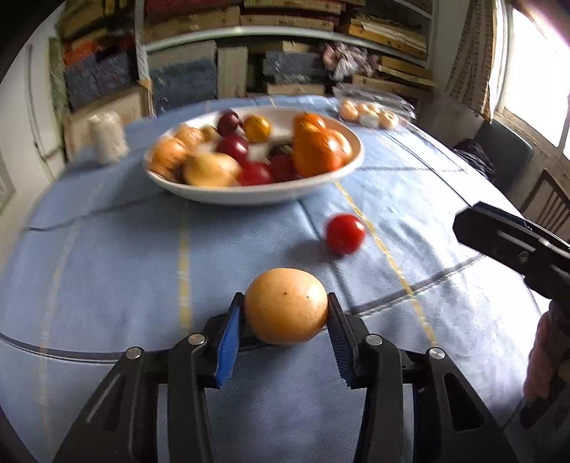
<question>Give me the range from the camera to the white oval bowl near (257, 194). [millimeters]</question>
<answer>162 millimeters</answer>
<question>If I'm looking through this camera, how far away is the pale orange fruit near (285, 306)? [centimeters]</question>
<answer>9.9 centimeters</answer>
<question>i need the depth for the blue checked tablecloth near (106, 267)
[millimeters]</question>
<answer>144 millimeters</answer>
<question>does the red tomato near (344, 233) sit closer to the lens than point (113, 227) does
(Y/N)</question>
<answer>Y</answer>
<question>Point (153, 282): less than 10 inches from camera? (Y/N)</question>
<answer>Y</answer>
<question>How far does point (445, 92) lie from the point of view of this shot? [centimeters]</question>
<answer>97.0 centimeters</answer>
